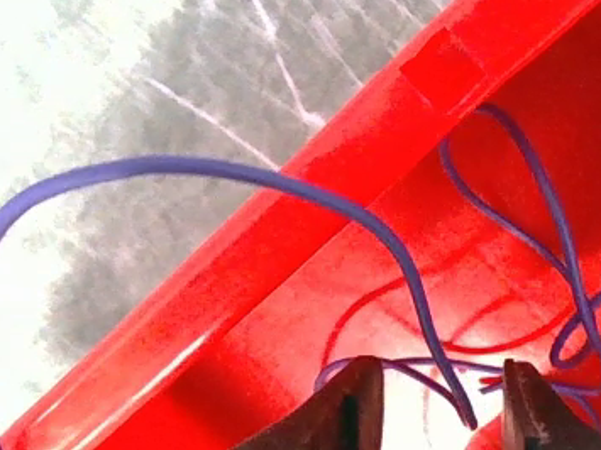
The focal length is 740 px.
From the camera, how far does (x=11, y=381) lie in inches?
8.35

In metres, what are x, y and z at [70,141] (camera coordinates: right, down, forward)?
(-0.051, -0.019, 0.185)

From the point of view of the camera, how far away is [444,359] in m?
0.168

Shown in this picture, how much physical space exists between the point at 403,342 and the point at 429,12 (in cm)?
7.7

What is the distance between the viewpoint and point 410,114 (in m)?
0.083

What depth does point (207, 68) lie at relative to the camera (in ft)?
0.561

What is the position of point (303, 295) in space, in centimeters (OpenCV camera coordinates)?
(0.1, 1.7, 18.1)

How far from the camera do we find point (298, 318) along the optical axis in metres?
0.184

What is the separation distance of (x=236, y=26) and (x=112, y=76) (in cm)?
3.1

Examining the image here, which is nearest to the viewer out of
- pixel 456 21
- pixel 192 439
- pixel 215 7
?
pixel 456 21

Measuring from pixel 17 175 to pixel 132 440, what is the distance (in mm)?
68

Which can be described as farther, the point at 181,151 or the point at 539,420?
the point at 181,151

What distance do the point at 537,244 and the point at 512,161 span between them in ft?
0.066

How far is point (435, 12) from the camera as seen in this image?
0.154m

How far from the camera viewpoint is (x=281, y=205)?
91 millimetres

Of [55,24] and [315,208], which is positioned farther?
[55,24]

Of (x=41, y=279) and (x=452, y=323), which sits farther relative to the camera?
(x=41, y=279)

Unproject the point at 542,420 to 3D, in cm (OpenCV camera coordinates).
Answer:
(3.4, 2.8, 9.9)

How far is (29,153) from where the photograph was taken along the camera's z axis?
189mm

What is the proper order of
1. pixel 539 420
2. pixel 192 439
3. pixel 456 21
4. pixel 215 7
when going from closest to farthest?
pixel 456 21 → pixel 539 420 → pixel 215 7 → pixel 192 439

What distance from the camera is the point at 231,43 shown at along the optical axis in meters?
0.168

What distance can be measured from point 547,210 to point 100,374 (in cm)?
9.9
